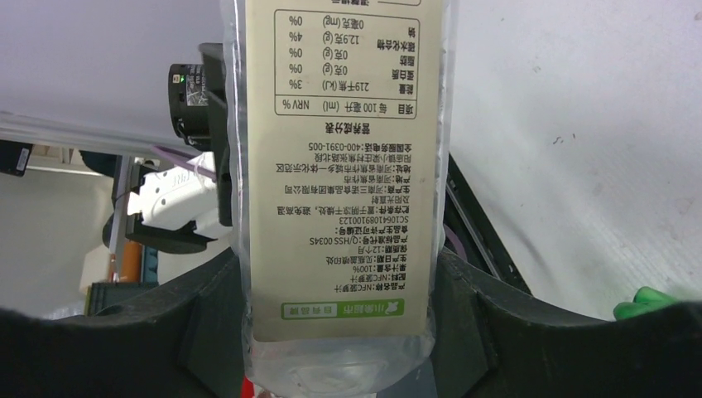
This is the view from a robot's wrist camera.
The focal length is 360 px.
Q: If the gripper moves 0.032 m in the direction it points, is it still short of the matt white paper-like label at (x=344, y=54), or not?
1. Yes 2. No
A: 2.
